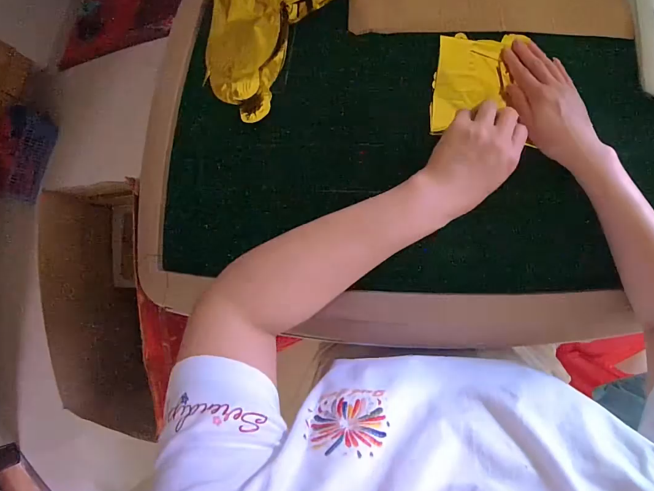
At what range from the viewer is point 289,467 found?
0.693ft

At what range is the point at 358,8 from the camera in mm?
398

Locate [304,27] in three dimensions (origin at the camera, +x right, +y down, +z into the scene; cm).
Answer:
(-4.4, -27.5, 43.0)

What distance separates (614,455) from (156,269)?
0.516 meters

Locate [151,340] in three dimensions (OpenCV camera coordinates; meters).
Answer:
(-0.248, 0.133, 0.470)

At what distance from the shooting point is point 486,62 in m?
0.363

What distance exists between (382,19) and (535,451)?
46.6 centimetres

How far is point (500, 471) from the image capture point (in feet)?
0.674

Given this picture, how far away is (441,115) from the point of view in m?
0.367

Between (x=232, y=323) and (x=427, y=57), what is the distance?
34.8 cm

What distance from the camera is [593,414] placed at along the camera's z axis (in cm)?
22.8

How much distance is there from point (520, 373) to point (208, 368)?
0.871ft

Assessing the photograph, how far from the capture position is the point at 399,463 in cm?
22.4

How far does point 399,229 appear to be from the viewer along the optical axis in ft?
1.028

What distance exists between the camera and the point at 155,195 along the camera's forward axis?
1.506 ft

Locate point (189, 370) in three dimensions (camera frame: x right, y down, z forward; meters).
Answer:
(-0.100, 0.087, 0.242)
